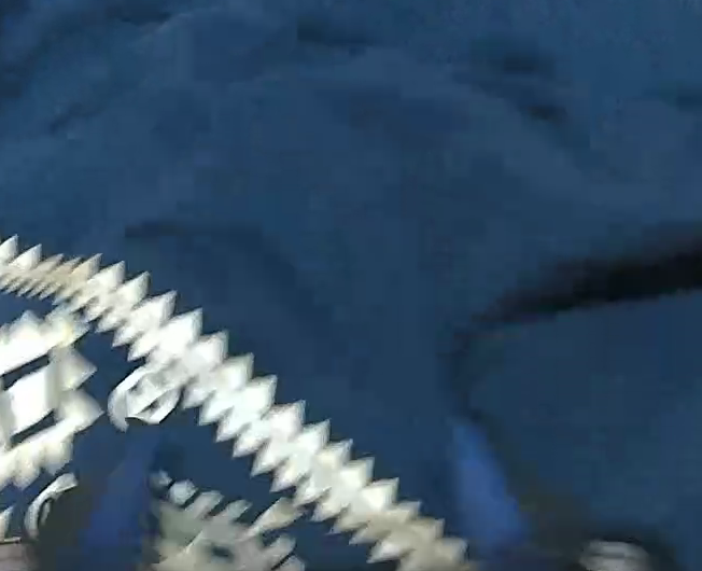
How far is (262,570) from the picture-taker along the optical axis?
10.0 cm

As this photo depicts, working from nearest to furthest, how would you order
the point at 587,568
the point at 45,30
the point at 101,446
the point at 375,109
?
1. the point at 587,568
2. the point at 101,446
3. the point at 375,109
4. the point at 45,30

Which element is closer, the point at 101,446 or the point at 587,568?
the point at 587,568

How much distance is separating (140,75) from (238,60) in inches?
1.25

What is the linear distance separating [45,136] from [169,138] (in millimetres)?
50

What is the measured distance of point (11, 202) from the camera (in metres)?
0.156

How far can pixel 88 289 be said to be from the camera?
13.5cm

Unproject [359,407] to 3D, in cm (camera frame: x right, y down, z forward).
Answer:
(0.1, 2.1, 11.1)

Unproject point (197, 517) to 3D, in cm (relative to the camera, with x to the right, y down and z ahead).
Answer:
(-2.6, 4.0, 10.6)

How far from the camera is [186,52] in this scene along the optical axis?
17.0 cm

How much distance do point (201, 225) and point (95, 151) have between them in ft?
0.154

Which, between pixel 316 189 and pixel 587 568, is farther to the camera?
pixel 316 189

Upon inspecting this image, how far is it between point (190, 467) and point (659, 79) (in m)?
0.132

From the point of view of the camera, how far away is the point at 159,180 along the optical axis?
0.145 m

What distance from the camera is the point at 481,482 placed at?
92 mm

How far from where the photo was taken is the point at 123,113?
16.3 cm

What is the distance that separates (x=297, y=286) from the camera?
0.409 feet

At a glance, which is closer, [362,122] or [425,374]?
[425,374]

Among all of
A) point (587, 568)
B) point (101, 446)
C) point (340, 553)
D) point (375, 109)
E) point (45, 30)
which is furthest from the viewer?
point (45, 30)

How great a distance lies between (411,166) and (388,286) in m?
0.026

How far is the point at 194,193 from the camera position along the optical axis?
0.457ft

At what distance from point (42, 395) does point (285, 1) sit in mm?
128

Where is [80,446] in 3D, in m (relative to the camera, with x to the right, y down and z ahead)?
(-0.053, 0.032, 0.120)
